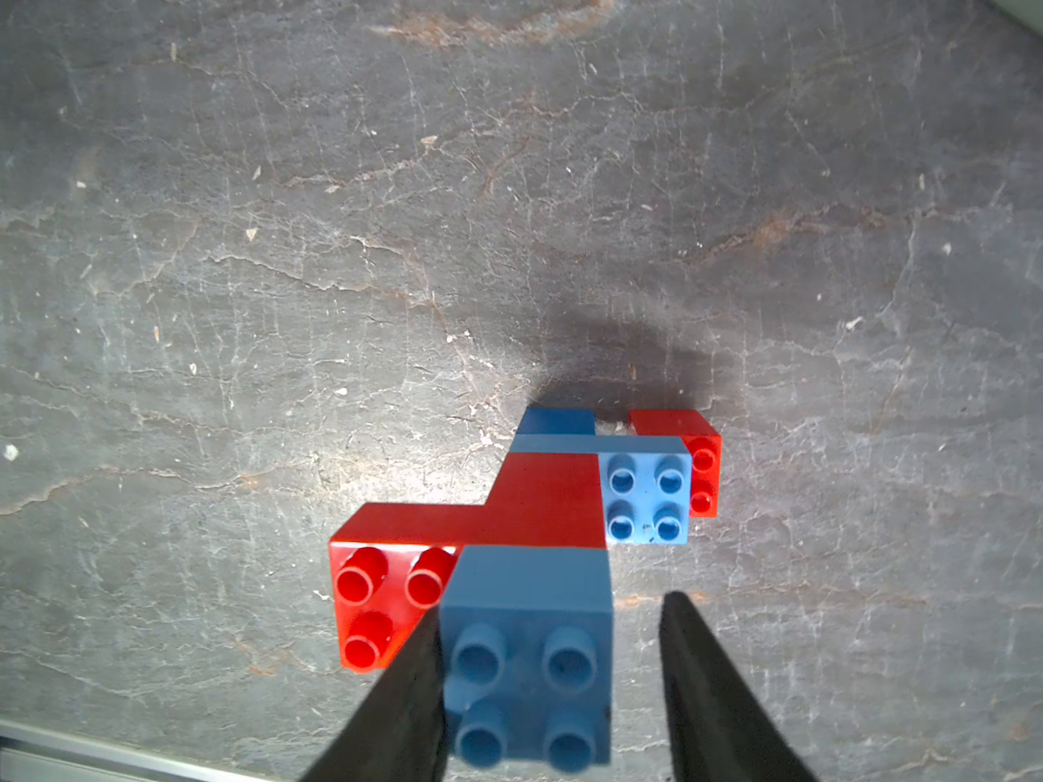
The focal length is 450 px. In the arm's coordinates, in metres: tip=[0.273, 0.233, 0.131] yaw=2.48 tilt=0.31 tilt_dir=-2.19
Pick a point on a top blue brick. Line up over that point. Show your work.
Top blue brick: at (525, 586)
Where the gripper would land: (556, 641)
Offset right in the picture ≈ -0.005 m
Offset up in the picture ≈ 0.018 m
Picture right, in the arm's axes = (cos(yaw), sin(yaw)) = (cos(2.48), sin(2.48)) = (-0.789, 0.614)
Picture up, in the arm's axes = (-sin(yaw), cos(yaw)) = (-0.614, -0.789)
Move = offset right × picture right + offset up × picture up = -0.005 × (-0.789, 0.614) + 0.018 × (-0.614, -0.789) = (-0.007, -0.017) m
New position = tip + move = (0.273, 0.233) + (-0.007, -0.017) = (0.266, 0.216) m
Length of the move = √((-0.007)² + (-0.017)²) = 0.018 m
Lined up already (within 0.02 m)? 0.018 < 0.02, so yes
